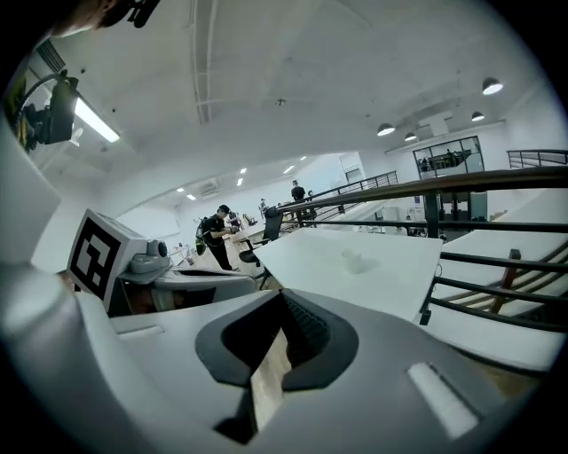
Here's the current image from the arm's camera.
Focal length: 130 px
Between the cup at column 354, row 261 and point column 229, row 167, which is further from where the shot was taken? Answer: point column 229, row 167
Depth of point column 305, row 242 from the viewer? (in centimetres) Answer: 98.8
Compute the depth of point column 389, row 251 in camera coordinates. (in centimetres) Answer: 50.2
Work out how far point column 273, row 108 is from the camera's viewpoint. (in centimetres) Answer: 246.5
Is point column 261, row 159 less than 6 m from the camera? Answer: yes
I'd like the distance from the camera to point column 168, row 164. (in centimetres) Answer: 209.5
